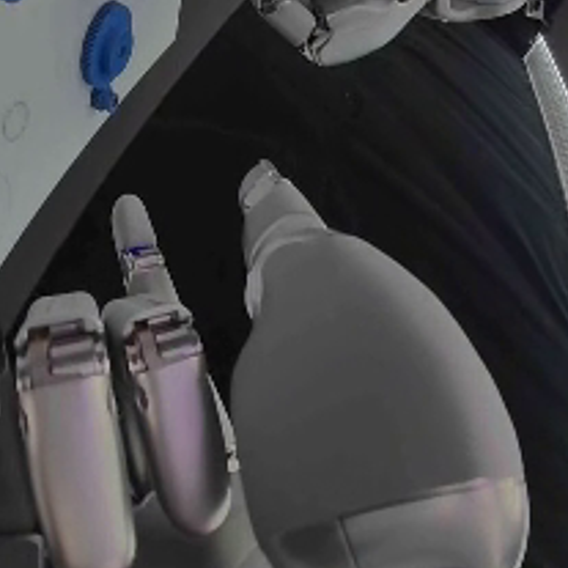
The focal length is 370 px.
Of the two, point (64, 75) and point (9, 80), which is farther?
point (64, 75)

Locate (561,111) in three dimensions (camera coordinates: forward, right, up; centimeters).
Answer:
(200.8, 191.0, 90.0)

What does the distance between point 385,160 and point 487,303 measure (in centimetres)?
50.6

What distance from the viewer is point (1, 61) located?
151 mm

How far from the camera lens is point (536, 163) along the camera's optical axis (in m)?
1.782

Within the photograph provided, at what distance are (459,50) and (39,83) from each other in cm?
232.5

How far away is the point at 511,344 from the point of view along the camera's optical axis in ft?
3.659

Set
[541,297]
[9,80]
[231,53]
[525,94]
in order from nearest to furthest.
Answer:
[9,80]
[231,53]
[541,297]
[525,94]

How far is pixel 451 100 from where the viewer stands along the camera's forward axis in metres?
1.548

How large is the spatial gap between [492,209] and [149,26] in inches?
55.49

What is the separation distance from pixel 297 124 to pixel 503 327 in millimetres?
859

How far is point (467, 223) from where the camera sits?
1226 mm

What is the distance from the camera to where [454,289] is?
108.0 centimetres

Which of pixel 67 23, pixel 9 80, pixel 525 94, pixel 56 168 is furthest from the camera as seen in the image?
pixel 525 94

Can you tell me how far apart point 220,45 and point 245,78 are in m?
0.127

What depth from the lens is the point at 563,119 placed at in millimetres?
1963

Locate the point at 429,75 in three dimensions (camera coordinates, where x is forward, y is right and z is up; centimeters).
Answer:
(154.2, 69.3, 76.6)

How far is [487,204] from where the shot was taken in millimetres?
1335

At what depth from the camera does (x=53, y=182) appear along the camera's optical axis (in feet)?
0.897

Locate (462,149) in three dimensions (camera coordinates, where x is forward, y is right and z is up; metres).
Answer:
(1.405, 0.752, 0.438)

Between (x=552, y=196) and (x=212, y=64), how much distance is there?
186.3 centimetres

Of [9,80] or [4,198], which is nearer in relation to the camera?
[9,80]

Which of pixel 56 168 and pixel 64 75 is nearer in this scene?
pixel 64 75
